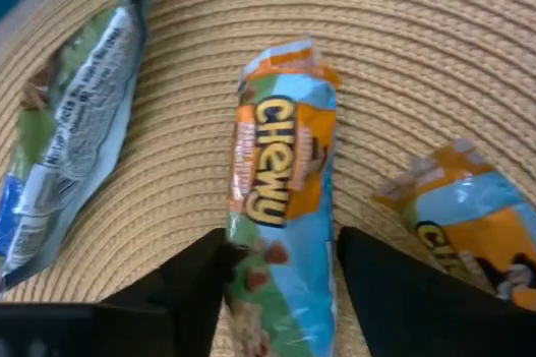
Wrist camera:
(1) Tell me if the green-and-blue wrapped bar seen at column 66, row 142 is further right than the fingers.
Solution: nope
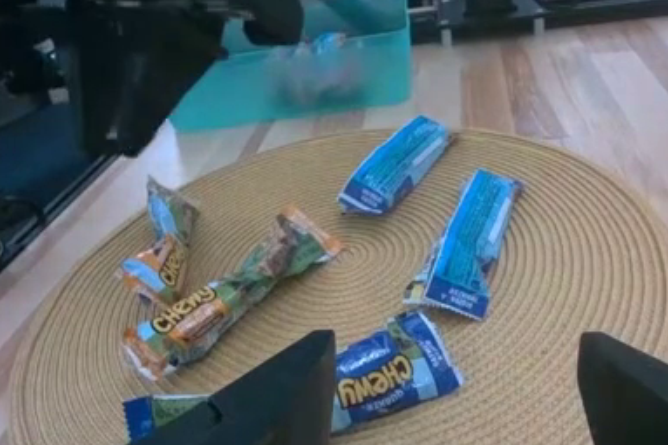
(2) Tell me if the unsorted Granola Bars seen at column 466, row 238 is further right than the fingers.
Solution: yep
